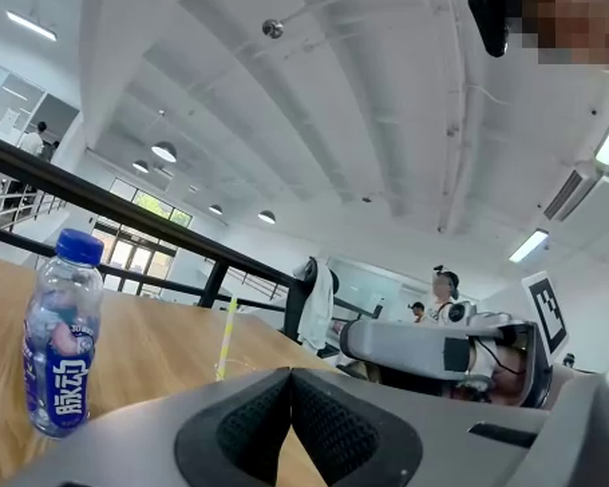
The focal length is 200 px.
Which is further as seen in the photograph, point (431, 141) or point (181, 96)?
point (181, 96)

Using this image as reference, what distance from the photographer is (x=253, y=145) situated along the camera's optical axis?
181.26 inches

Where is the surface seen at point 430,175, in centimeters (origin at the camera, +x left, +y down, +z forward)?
(-230.2, -128.7, 341.8)

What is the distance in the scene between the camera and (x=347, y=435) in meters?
0.056

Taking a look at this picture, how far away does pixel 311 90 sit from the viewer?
297.3cm

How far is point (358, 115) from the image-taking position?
3.085 m

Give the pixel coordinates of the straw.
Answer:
(226, 337)

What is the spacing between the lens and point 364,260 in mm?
5051

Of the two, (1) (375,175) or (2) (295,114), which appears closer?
(2) (295,114)

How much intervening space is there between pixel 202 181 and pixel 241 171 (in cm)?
168.6

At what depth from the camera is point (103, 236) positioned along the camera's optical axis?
15.781 feet

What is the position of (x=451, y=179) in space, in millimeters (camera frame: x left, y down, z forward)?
(-2391, -1092, 2931)

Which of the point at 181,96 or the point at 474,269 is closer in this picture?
the point at 181,96

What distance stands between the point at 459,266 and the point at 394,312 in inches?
76.52

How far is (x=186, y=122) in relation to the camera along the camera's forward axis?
4.165m

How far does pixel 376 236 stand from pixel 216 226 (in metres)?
5.646

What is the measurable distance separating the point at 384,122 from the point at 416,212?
2.461 m

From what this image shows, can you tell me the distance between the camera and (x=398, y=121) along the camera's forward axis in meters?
2.782
